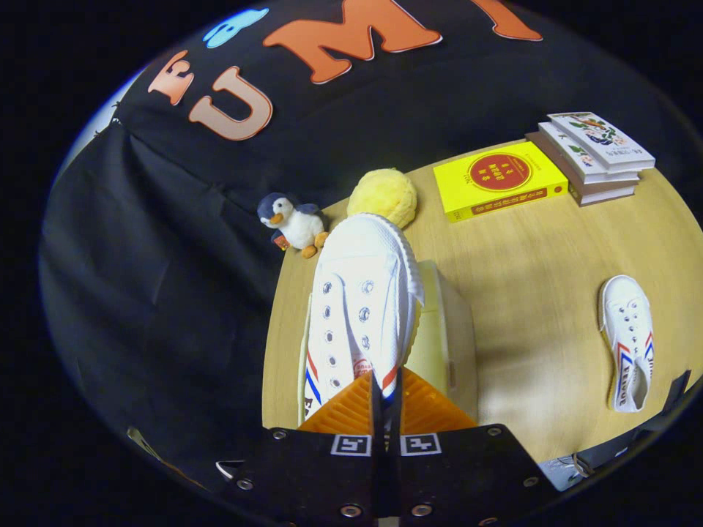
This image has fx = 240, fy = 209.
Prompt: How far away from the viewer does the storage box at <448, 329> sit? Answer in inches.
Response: Approximately 8.1 in.

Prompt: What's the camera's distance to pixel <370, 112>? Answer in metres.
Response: Approximately 0.550 m.

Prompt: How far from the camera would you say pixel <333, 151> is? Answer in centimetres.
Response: It's about 71.1 cm away.

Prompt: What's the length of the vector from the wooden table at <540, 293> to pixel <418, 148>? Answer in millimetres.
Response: That's roughly 575 mm.

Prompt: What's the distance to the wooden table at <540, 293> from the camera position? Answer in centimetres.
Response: 28.6 cm, roughly.

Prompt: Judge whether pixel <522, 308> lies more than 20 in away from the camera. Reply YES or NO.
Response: NO

